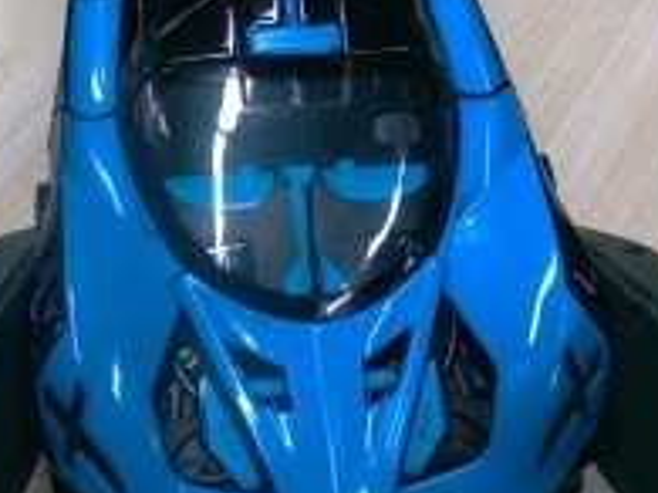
Question: From the camera's viewpoint, is point (406,261) closer in than point (59,15)? Yes or no?
Answer: yes

Question: What's the depth of point (106,65) in this frame (cm)?
Answer: 8.9 cm

Question: Guess how far point (568,99) is from the lens. (Unit: cm)
Answer: 13.8 cm

